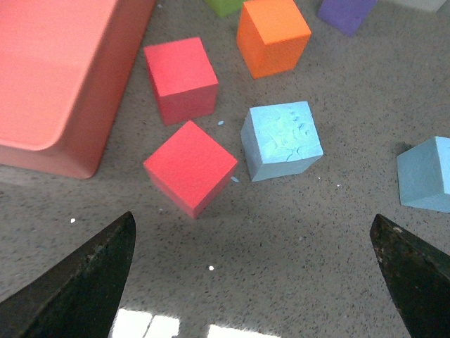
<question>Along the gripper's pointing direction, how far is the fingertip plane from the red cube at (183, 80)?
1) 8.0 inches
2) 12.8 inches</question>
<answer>1</answer>
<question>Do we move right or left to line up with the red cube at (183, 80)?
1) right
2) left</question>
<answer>2</answer>
